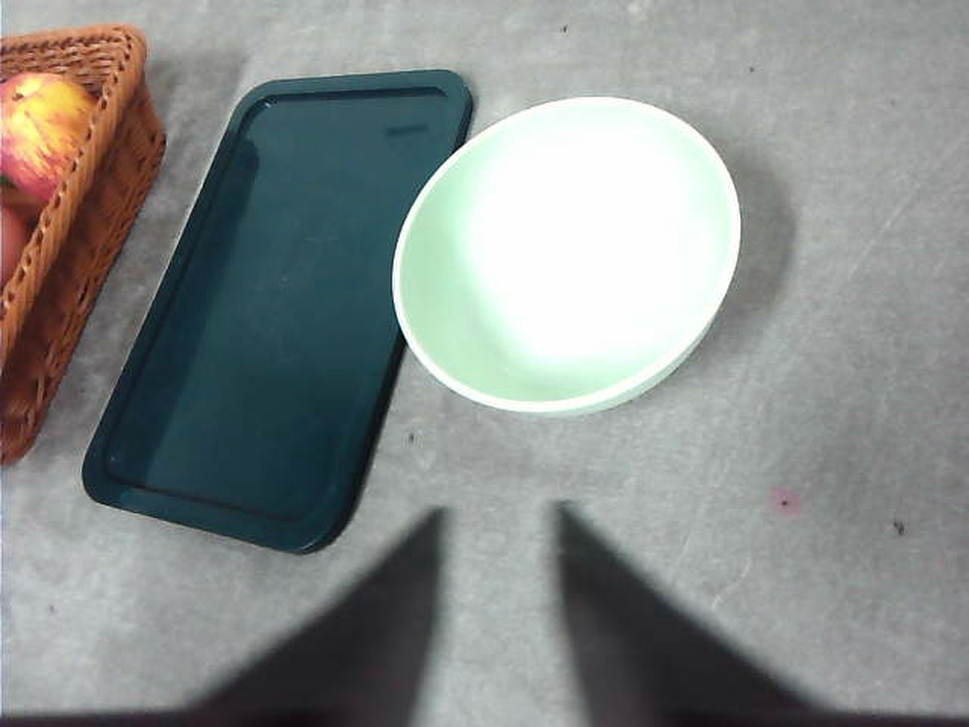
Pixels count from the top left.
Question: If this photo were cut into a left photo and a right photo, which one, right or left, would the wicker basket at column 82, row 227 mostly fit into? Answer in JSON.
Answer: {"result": "left"}

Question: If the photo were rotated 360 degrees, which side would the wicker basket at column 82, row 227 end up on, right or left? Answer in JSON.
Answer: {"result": "left"}

